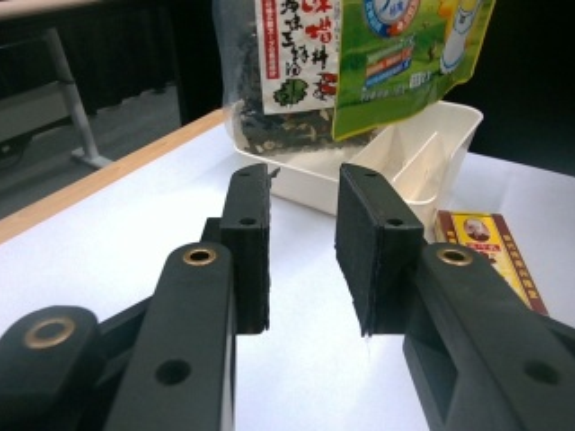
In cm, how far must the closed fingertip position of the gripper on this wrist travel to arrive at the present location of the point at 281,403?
19.1

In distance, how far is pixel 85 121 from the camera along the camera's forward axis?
1.714 metres

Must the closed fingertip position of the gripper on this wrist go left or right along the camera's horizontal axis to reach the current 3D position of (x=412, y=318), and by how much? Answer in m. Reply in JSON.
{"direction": "right", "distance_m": 0.025}

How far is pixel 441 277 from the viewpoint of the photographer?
71 mm

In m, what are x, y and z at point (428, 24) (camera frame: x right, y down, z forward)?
(0.091, -0.123, 0.252)

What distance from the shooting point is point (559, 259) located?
0.359 meters

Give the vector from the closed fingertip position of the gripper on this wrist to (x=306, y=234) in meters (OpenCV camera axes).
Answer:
(0.016, 0.023, 0.282)

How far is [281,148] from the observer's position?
0.437 metres

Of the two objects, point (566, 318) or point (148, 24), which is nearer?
point (566, 318)

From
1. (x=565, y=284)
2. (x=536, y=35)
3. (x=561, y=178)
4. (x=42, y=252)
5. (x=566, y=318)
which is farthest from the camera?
(x=536, y=35)

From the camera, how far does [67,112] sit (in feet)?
5.579

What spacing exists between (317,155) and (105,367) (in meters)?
0.411

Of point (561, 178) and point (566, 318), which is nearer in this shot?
point (566, 318)

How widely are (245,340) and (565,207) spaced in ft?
1.216

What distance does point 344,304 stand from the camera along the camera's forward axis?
318mm

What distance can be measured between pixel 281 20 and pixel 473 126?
0.206 m

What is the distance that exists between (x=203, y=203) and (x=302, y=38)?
0.199m

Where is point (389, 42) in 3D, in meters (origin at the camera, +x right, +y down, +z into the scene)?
(0.063, -0.108, 0.243)

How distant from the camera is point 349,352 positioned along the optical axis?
28.2cm

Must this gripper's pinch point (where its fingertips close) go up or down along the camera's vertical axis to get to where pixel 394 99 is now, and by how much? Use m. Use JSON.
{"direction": "up", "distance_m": 0.074}

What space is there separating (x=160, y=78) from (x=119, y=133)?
0.656 metres

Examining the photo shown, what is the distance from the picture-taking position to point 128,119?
2261 mm

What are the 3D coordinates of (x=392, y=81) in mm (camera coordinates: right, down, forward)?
(69, -89, 260)

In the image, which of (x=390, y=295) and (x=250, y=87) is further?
(x=250, y=87)

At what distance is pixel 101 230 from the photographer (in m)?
0.395

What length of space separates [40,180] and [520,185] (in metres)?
1.895

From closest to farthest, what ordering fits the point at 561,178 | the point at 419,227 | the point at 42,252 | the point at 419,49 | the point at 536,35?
the point at 419,227, the point at 419,49, the point at 42,252, the point at 561,178, the point at 536,35
